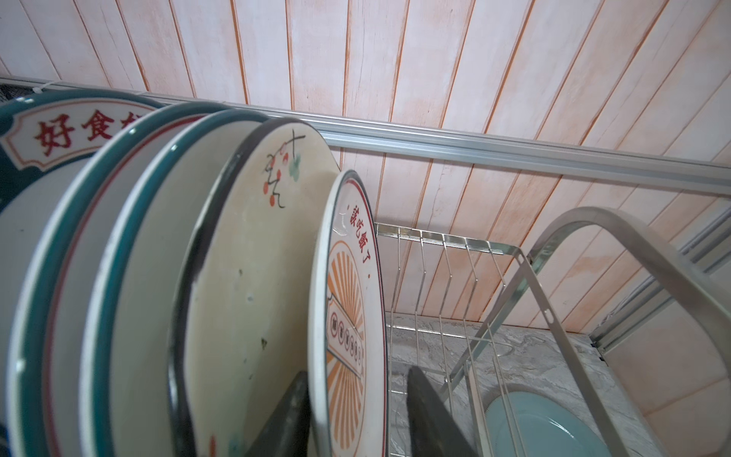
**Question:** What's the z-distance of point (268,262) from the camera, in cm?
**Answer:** 10.7 cm

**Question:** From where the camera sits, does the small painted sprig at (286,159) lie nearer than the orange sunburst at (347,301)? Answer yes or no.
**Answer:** yes

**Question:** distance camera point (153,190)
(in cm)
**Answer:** 7.5 cm

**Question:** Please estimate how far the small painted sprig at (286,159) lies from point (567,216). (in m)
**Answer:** 0.230 m

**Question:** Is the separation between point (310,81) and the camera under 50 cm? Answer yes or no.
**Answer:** yes

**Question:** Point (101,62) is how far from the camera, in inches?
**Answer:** 13.6 in

